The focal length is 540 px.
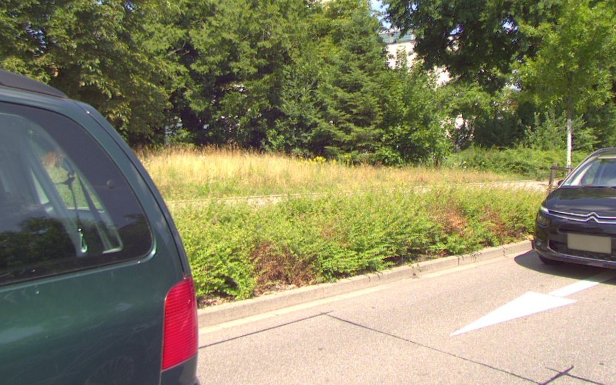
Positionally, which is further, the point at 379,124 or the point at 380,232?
the point at 379,124

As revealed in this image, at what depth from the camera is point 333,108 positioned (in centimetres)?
2282

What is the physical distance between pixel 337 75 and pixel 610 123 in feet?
53.6

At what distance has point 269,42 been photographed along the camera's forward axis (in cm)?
2605

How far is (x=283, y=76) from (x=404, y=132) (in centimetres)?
631

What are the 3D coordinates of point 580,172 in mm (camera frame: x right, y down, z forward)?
(3990, -295, 8267)

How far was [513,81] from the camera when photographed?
12.4 metres

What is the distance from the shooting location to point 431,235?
8093mm

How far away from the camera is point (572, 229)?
686cm

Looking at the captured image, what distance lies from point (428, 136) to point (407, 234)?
1650 centimetres

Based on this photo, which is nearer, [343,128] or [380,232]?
[380,232]

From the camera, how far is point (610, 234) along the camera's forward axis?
668cm

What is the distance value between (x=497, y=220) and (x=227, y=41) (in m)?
19.2

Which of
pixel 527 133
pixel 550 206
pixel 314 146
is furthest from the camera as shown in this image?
pixel 527 133

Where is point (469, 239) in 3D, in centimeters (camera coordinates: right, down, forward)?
(226, 63, 787)

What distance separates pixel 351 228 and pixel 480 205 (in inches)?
110

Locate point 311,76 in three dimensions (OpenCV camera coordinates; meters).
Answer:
(0.19, -5.58, 27.00)

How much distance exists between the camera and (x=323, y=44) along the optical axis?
31.6 m

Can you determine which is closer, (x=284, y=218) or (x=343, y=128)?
(x=284, y=218)

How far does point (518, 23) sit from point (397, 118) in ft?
25.1

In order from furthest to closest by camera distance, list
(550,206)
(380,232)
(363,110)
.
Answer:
(363,110) > (550,206) > (380,232)

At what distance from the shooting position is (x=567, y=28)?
452 inches

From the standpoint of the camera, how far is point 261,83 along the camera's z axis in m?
28.2
